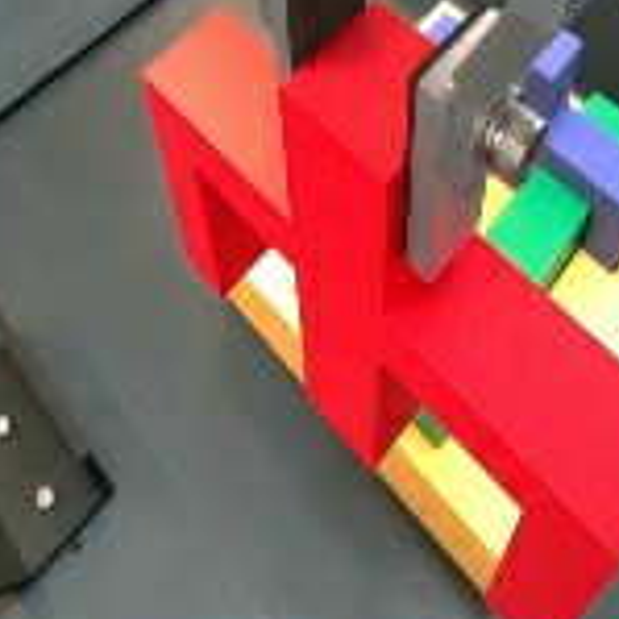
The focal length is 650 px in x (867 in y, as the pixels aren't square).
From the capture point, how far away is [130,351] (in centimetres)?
44.3

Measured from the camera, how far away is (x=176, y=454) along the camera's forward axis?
41.0cm

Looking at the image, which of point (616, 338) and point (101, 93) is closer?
point (616, 338)

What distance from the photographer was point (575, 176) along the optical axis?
0.362 meters

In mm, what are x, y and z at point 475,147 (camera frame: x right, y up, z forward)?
(31, 22, 118)

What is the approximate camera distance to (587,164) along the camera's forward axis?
35.8 centimetres

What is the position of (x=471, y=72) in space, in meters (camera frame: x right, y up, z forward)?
(0.028, 0.030, 0.109)

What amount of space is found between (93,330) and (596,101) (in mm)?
350

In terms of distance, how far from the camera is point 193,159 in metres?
0.197

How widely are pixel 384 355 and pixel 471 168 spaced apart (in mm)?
53

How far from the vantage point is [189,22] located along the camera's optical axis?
0.574 metres

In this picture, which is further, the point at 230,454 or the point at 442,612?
the point at 230,454

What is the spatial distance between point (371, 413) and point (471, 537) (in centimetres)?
16.8

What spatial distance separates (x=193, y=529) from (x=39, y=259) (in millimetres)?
200

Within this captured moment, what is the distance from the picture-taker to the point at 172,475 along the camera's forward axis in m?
0.405

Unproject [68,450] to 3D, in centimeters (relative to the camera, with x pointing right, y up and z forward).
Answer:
(-15.0, -6.6, 41.1)

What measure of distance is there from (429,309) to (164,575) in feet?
0.916

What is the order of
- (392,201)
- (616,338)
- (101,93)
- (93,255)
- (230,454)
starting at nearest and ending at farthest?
(392,201)
(616,338)
(230,454)
(93,255)
(101,93)

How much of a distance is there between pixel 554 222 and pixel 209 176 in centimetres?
23.9

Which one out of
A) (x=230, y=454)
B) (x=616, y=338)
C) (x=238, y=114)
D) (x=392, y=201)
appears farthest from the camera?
(x=230, y=454)

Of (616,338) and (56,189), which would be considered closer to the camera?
(616,338)

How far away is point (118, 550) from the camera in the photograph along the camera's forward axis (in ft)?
1.274

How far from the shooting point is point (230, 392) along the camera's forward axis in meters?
0.425
